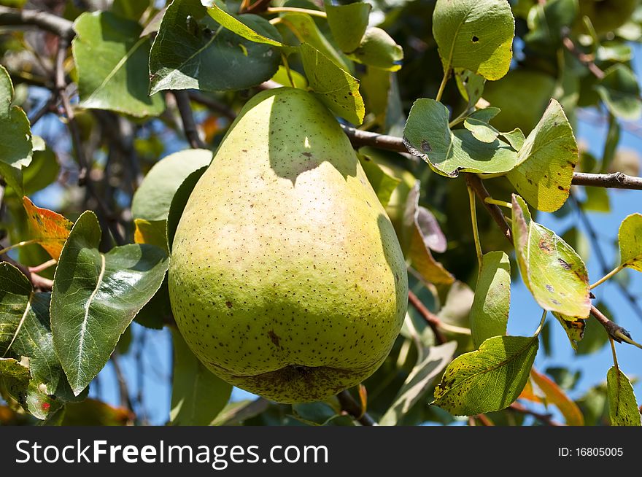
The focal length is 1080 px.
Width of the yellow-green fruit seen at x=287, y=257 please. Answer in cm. Around 7.6 centimeters.
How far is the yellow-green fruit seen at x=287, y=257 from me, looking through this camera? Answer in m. Around 0.344 meters.
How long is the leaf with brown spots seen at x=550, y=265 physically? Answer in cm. Around 4.3 centimeters.
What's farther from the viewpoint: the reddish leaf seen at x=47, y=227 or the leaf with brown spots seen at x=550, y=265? The reddish leaf.
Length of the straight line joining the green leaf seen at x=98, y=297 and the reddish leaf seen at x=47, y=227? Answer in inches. Around 1.9 inches.
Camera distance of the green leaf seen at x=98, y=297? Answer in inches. Around 14.7 inches.
